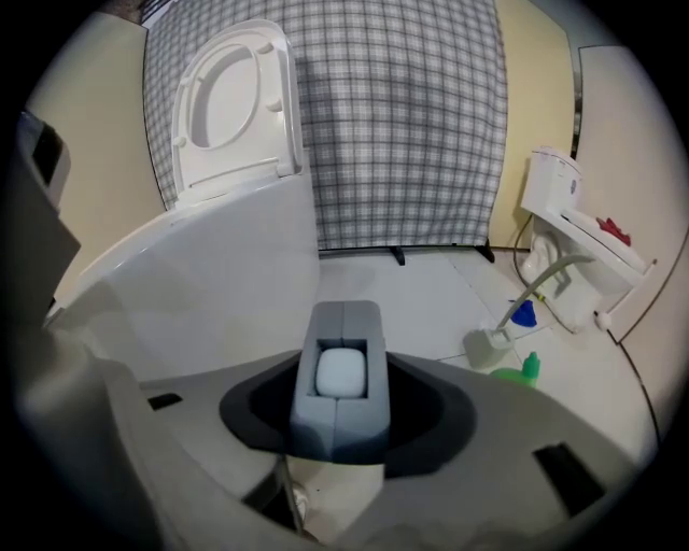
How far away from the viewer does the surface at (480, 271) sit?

26.8in

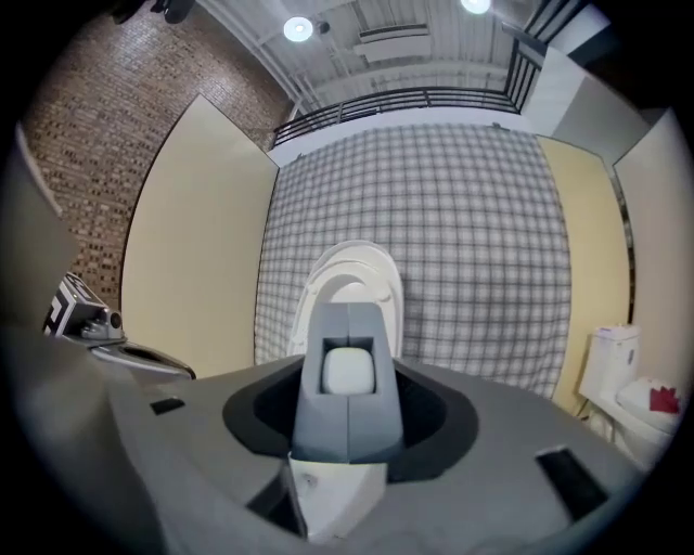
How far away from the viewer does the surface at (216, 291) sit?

33.7in

